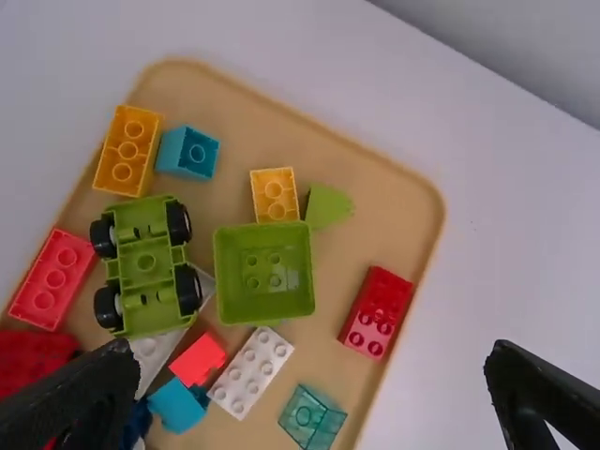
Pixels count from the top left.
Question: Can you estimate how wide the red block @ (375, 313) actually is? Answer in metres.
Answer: ~0.041 metres

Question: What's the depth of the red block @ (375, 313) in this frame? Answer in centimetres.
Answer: ~27.4 centimetres

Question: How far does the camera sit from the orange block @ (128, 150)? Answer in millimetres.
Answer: ~264 millimetres

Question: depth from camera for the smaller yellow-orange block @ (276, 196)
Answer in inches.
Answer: ~10.8 inches

